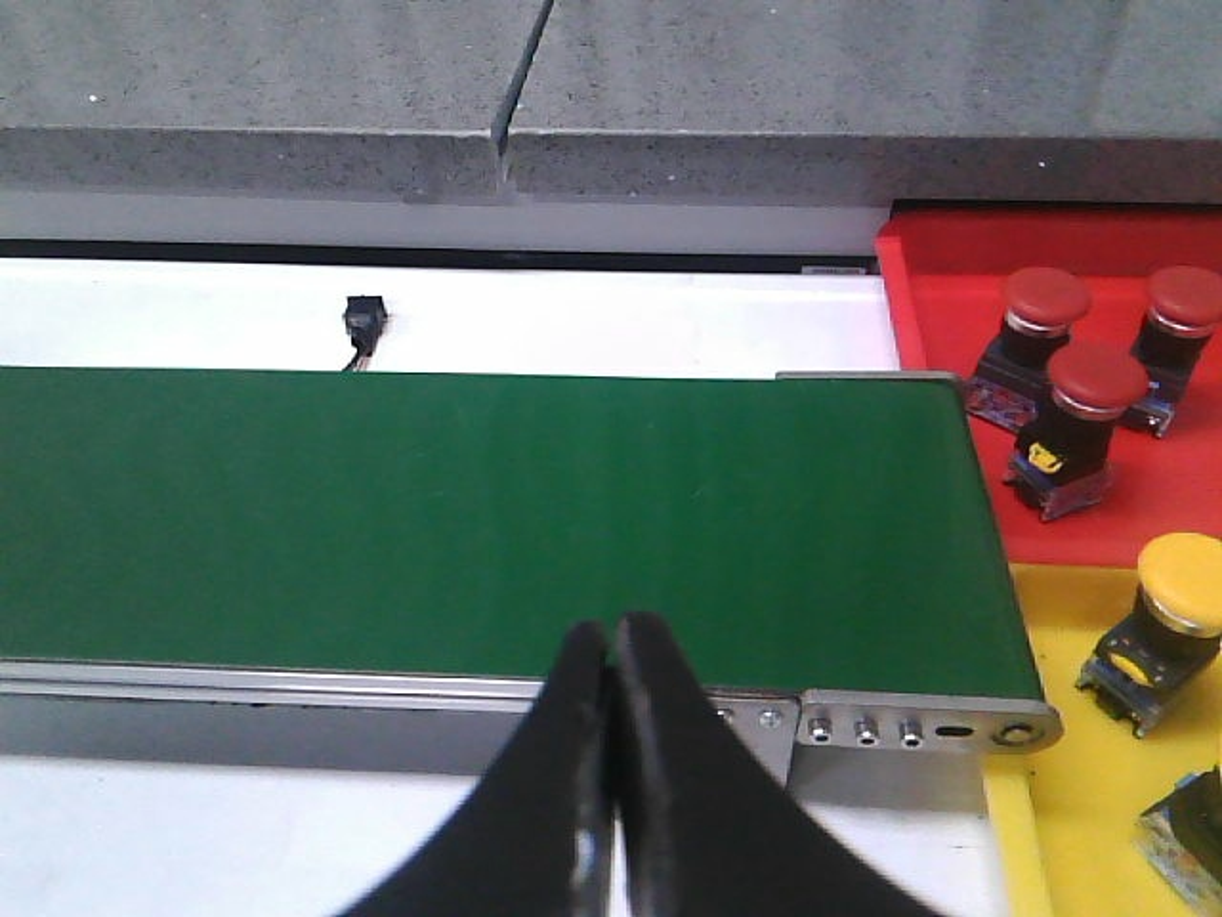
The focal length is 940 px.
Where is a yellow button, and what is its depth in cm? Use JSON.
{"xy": [1173, 591], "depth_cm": 31.3}
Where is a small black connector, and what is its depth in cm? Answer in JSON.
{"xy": [359, 321], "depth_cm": 53.6}
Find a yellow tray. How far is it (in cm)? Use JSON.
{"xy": [1070, 610], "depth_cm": 38.6}
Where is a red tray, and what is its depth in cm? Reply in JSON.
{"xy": [934, 287], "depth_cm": 55.3}
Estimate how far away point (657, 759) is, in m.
0.081
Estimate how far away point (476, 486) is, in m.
0.368
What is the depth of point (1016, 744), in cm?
30.2
